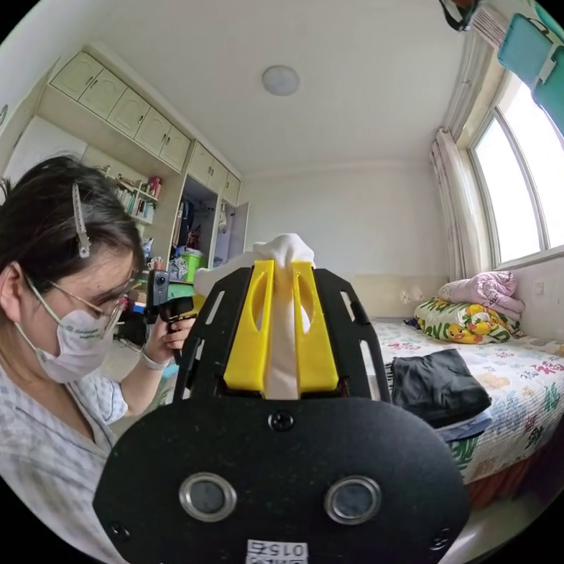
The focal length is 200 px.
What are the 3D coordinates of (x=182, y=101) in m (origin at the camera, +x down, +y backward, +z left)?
(-2.339, -1.824, 1.346)

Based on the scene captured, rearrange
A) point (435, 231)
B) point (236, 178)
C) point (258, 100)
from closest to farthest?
point (258, 100)
point (435, 231)
point (236, 178)

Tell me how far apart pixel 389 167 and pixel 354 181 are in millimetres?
707

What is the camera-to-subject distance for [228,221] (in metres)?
3.649

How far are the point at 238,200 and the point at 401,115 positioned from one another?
314.5 cm

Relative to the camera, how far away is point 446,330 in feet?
4.160

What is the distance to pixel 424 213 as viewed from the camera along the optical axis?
261.7cm

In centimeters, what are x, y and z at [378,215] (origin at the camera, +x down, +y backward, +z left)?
(-102.5, -287.8, -153.3)

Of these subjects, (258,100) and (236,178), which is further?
(236,178)

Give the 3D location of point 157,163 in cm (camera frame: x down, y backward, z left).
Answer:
(-157.9, -217.5, 171.4)

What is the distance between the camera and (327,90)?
5.472 ft

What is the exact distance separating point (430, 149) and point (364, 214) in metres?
1.585

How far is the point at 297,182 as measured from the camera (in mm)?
3387

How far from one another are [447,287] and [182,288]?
3.302 m

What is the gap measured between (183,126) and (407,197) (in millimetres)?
3613

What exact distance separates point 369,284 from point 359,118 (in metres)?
2.357

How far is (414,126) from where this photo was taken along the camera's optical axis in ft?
6.239

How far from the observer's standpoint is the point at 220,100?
6.199ft

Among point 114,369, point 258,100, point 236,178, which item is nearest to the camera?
point 114,369

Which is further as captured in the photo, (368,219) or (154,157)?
(368,219)

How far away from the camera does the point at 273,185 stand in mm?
3539

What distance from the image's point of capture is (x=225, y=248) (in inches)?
143.02

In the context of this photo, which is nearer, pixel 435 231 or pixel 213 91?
pixel 213 91
